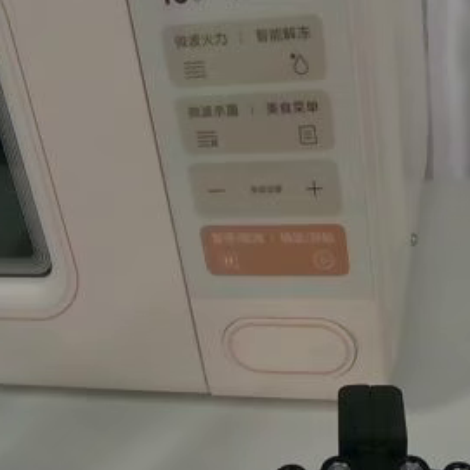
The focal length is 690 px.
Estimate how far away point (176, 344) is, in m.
0.299
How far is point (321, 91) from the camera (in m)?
0.242
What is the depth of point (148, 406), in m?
0.322
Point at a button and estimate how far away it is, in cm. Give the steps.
Pixel: (288, 345)
Edge pixels: (228, 345), (354, 345)
Size in the image = 354 - 228 = 126 px
Physical size ~ 5.5 cm
Distance from the camera = focal length * physical size / size in the image = 690 * 5.5 / 126 = 30.1 cm
